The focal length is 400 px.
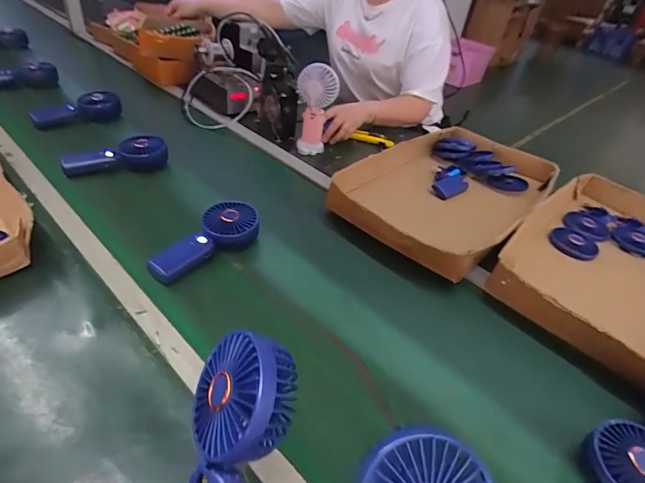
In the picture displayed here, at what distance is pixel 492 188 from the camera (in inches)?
35.95

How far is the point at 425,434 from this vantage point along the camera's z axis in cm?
25.6

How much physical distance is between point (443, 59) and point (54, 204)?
985mm

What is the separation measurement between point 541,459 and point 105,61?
1333 millimetres

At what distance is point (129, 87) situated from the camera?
104.3 centimetres

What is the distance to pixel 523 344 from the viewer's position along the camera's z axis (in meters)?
0.609

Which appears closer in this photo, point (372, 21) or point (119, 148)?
point (119, 148)

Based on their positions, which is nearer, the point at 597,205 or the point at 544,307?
the point at 544,307

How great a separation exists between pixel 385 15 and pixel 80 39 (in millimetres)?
923

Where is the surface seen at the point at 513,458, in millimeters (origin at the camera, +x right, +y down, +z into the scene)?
(201, 229, 416)

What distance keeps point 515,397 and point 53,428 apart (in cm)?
61.3

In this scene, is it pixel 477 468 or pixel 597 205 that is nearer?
pixel 477 468

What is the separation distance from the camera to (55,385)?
0.408m

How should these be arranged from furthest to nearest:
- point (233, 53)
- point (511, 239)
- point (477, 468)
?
point (233, 53), point (511, 239), point (477, 468)

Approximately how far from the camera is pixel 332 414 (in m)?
0.457

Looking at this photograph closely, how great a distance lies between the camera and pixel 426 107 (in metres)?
1.114

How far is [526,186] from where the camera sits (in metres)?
0.884

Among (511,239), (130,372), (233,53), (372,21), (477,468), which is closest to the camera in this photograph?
(477,468)

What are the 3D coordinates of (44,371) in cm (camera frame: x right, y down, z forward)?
(-29.2, 13.7, 41.5)

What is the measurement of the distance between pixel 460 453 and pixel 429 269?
39.2 cm

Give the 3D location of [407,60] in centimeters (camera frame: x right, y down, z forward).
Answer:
(23.0, -49.3, 107.2)

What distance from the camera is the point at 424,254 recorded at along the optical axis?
60.4cm

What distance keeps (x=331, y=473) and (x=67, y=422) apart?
0.277 meters
